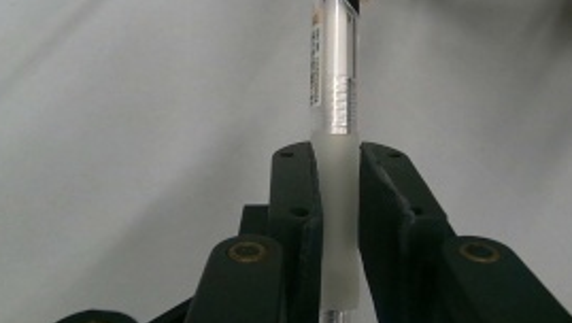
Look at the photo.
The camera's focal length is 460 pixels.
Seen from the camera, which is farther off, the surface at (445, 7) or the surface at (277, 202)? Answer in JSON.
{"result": "surface at (445, 7)"}
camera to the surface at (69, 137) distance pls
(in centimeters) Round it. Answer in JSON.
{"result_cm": 13}
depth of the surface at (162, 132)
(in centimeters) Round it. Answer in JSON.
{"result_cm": 14}
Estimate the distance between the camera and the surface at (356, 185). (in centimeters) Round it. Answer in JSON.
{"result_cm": 10}
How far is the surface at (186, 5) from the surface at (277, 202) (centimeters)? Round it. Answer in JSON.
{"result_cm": 9}
